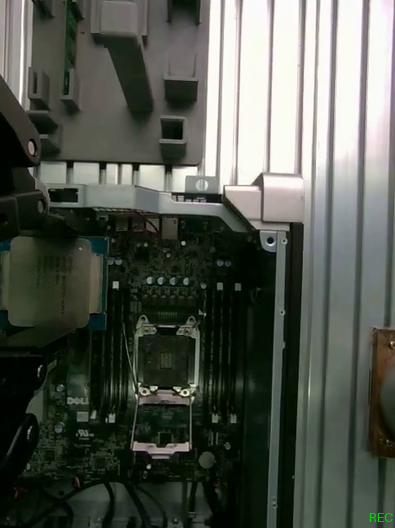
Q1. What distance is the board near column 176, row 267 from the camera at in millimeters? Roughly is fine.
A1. 377

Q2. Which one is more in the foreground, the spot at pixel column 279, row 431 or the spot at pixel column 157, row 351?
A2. spot at pixel column 279, row 431

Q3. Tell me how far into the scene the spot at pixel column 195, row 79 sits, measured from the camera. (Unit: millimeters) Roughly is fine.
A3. 352

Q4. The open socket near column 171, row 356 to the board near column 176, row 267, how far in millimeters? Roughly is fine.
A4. 102

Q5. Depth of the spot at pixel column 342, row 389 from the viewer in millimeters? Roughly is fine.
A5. 404

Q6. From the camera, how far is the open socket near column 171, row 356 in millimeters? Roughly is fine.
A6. 375

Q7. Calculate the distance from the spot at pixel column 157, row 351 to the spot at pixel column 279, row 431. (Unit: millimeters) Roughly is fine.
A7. 179

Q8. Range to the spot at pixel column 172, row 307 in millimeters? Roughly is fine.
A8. 377

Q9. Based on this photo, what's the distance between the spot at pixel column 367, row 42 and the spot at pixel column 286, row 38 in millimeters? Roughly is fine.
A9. 102

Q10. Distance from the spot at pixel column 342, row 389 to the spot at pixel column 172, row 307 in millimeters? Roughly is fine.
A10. 237

